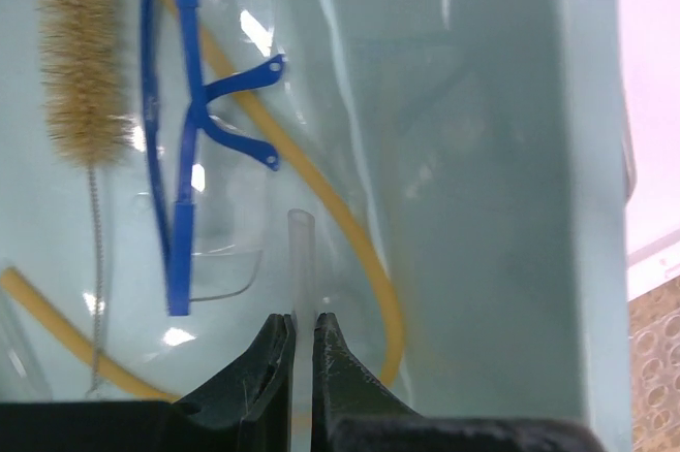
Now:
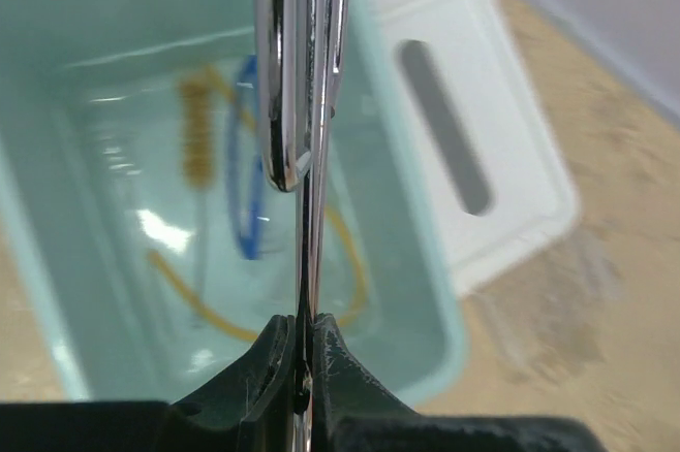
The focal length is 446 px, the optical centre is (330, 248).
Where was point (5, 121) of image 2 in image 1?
out of view
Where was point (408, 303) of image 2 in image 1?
out of view
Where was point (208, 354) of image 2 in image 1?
hidden
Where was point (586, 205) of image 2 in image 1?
out of view
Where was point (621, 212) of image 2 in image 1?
out of view
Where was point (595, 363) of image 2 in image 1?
out of view
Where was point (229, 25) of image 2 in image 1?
out of view
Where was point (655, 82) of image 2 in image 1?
out of view
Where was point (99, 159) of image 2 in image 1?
out of view
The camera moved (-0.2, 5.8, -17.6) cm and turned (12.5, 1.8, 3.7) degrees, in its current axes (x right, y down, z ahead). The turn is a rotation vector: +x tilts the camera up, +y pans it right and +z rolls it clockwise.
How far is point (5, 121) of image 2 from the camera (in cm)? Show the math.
Match in image 1: out of view, so can't triangulate
Estimated depth: about 22.6 cm
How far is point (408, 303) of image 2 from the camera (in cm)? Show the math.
Match in image 1: out of view, so can't triangulate
Estimated depth: about 29.9 cm
